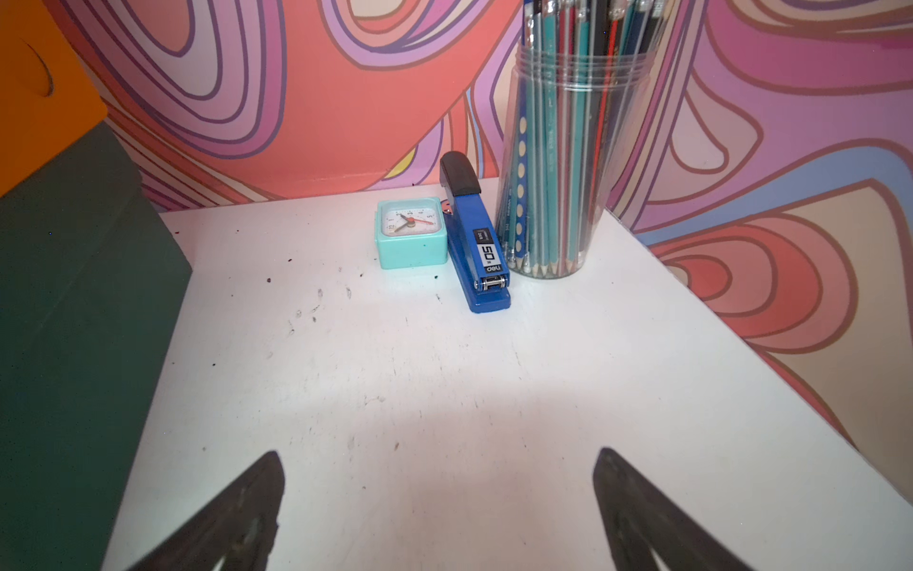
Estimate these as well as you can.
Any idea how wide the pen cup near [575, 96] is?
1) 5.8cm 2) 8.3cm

2

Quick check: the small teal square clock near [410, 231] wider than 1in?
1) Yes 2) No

1

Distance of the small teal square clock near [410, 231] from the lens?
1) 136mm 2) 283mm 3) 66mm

2

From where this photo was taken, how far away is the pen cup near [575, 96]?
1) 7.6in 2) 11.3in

1

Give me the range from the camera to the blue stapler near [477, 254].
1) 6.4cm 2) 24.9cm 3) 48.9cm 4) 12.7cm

2

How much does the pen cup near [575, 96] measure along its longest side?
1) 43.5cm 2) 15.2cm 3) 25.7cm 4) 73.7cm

2

